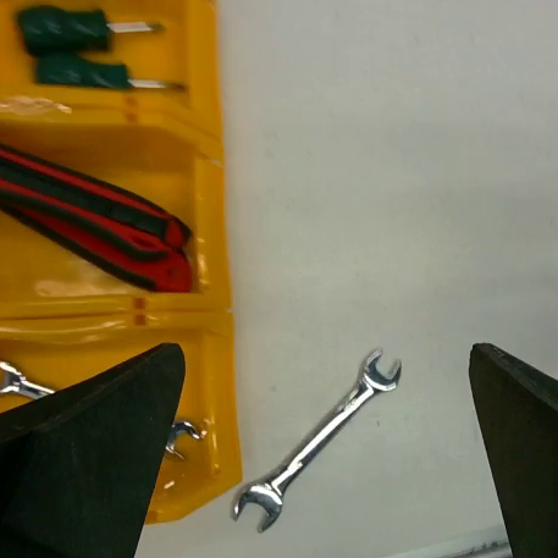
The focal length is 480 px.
Prompt: Compared with the jaws, is the green screwdriver at (51, 29) on the left or the right?
Response: Left.

Prompt: If the end effector travels 8 cm straight along where it's pointed, does it stop short of the small wrench at (265, 491)? Return a boolean.
Response: False

Prompt: How far forward is the yellow tray at (36, 308), measured from the fingertips along where the gripper points? A rough figure will do.
Response: 8 cm.

Prompt: Side offset from my fingertips to the small wrench at (265, 491)? A rough figure will do.
Response: 5 cm to the left.

